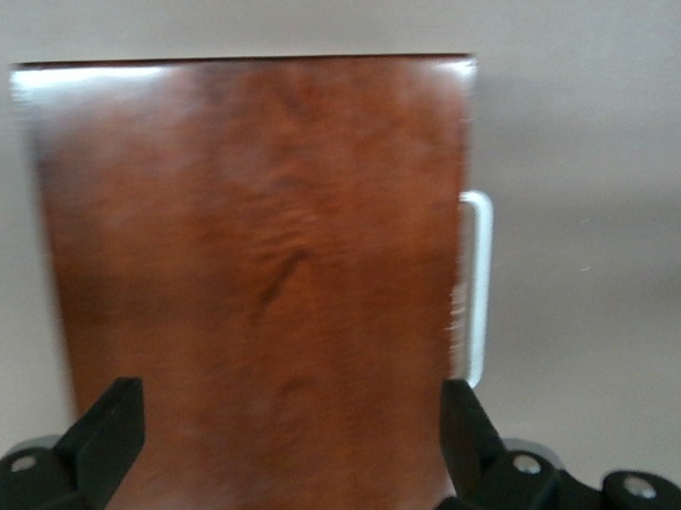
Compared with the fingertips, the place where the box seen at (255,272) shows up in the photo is higher.
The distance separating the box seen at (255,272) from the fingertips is 0.155 m.
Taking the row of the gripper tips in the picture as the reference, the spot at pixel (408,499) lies below it.
